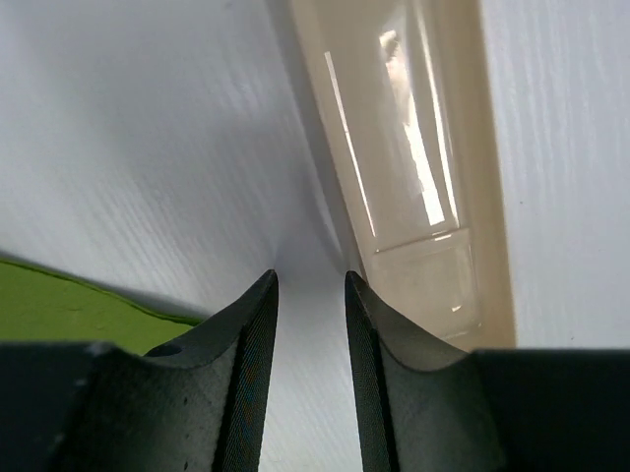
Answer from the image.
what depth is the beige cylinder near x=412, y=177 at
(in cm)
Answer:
13.8 cm
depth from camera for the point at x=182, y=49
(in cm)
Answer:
11.9 cm
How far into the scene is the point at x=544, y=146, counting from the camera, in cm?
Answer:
13.7 cm
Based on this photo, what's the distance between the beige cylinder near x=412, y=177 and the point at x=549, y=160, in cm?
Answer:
5.0 cm
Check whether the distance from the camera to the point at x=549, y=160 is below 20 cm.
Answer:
yes
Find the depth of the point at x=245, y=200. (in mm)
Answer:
138 mm
